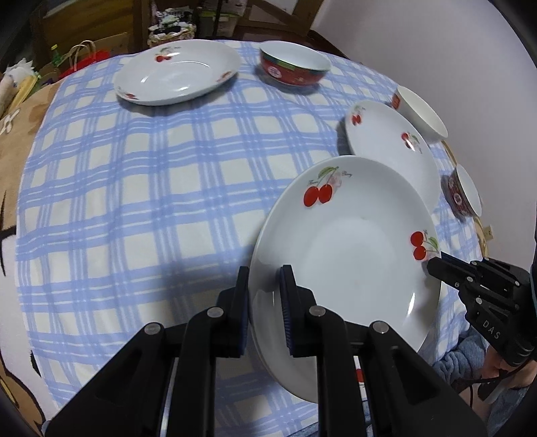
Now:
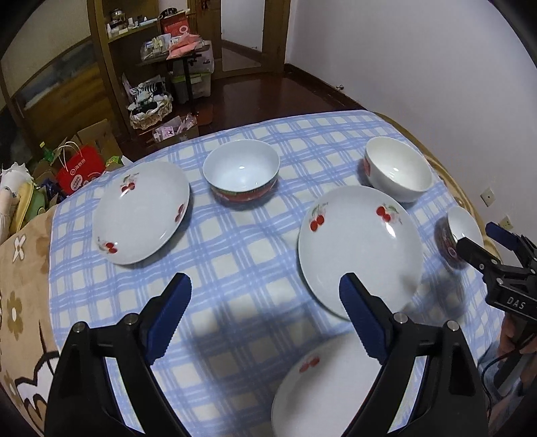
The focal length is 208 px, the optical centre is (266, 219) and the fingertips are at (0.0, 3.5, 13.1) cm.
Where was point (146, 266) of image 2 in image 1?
[172, 113]
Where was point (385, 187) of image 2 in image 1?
[410, 119]
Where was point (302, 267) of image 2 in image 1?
[347, 141]
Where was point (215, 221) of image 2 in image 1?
[261, 89]
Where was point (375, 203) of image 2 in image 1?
[401, 128]
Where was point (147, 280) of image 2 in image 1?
[170, 125]
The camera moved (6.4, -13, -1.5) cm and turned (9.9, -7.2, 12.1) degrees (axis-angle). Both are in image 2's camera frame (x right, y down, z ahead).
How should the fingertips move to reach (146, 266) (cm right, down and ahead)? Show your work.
In image 1: (172, 113)
Lens distortion: too large to triangulate
Depth by eye ≈ 25.1 cm
Right of the camera ≈ -16.8 cm
Down from the camera ≈ 6.6 cm
Offset = (right, down, depth) - fingertips = (-16.8, 6.6, 25.1) - (0.0, 3.5, 13.1) = (-16.8, 3.1, 12.0) cm
Would closing now pinch that exact spot? no
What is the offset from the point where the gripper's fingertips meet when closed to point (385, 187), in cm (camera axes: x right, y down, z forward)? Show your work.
In image 1: (410, 119)
Lens distortion: too large to triangulate
Depth by eye ≈ 28.3 cm
Right of the camera ≈ 18.6 cm
Down from the camera ≈ -4.9 cm
Offset = (right, down, depth) - fingertips = (18.6, -4.9, 28.3) - (0.0, 3.5, 13.1) = (18.6, -8.4, 15.2) cm
Would closing now pinch that exact spot? no
